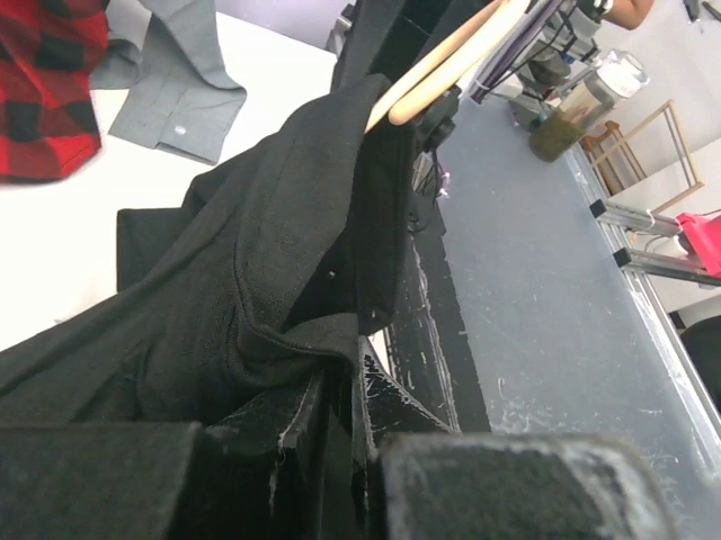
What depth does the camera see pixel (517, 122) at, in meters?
0.926 m

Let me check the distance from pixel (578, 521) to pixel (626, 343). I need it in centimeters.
77.0 cm

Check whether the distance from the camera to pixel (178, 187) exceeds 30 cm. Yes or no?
yes

